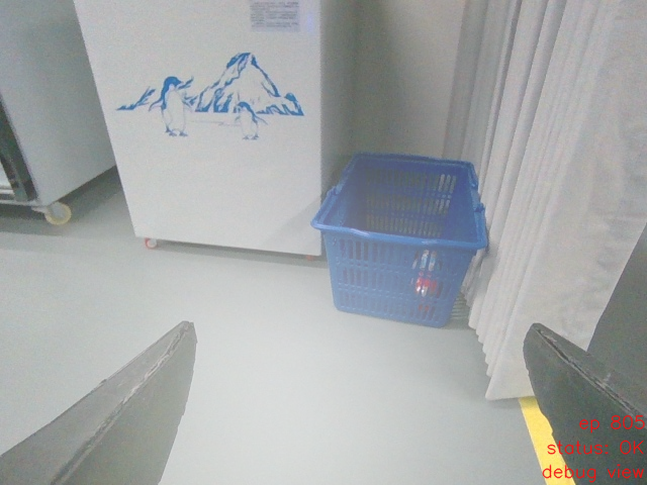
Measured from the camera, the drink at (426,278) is eight hundred four millimetres away.
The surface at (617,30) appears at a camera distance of four hundred five millimetres.
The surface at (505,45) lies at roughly seven hundred nineteen millimetres from the camera.
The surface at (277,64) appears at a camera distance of seven hundred seventy-one millimetres.
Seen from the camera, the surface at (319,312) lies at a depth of nine hundred seven millimetres.
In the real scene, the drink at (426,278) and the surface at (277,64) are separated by five hundred nine millimetres, point to point.
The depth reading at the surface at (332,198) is eight hundred sixty-four millimetres.
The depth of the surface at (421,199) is one thousand seventy-eight millimetres.
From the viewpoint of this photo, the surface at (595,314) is five hundred sixty-eight millimetres away.
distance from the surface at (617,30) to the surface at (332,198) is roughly five hundred fifty millimetres
